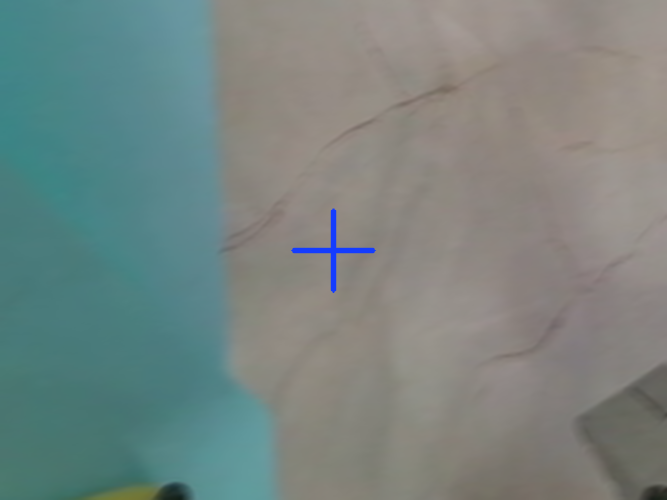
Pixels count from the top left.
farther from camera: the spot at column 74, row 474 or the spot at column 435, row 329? The spot at column 435, row 329 is the farther one.
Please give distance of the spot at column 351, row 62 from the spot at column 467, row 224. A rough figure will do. Around 0.04 m.
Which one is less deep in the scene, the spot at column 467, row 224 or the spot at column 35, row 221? The spot at column 35, row 221 is nearer the lens.
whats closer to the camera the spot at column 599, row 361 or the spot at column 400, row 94 Looks like the spot at column 400, row 94.
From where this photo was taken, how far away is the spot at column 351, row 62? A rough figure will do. Estimated at 0.12 m.
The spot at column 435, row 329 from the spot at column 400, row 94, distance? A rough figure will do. About 0.04 m.
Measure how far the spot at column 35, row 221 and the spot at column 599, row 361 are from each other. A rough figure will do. Around 0.13 m.
